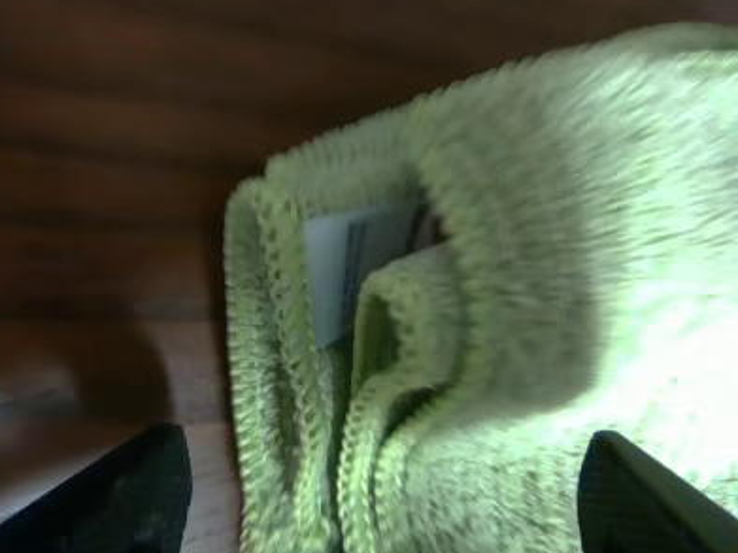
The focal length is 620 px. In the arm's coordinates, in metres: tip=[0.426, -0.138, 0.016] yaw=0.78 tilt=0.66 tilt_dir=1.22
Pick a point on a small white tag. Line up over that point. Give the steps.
Small white tag: at (357, 240)
Where the gripper would land: (366, 453)
Offset right in the image ≈ -0.002 m
Offset up in the image ≈ 0.034 m
Image right, in the arm's axes = (cos(yaw), sin(yaw)) = (cos(0.78), sin(0.78)) = (0.711, 0.703)
Image up, in the arm's axes = (-sin(yaw), cos(yaw)) = (-0.703, 0.711)
Move = offset right × image right + offset up × image up = -0.002 × (0.711, 0.703) + 0.034 × (-0.703, 0.711) = (-0.025, 0.023) m
Target = tip + move = (0.426, -0.138) + (-0.025, 0.023) = (0.401, -0.115) m
Distance to move = √((-0.025)² + 0.023²) = 0.034 m
Lined up already (within 0.02 m)? 0.034 ≥ 0.02, so no
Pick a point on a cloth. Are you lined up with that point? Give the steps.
Cloth: at (637, 168)
Where the gripper would land: (366, 453)
Offset right in the image ≈ 0.037 m
Offset up in the image ≈ 0.045 m
Image right, in the arm's axes = (cos(yaw), sin(yaw)) = (cos(0.78), sin(0.78)) = (0.711, 0.703)
Image up, in the arm's axes = (-sin(yaw), cos(yaw)) = (-0.703, 0.711)
Move = offset right × image right + offset up × image up = 0.037 × (0.711, 0.703) + 0.045 × (-0.703, 0.711) = (-0.005, 0.058) m
Target = tip + move = (0.426, -0.138) + (-0.005, 0.058) = (0.421, -0.080) m
Distance to move = √((-0.005)² + 0.058²) = 0.058 m
Lined up (within 0.02 m)? 0.058 ≥ 0.02, so no
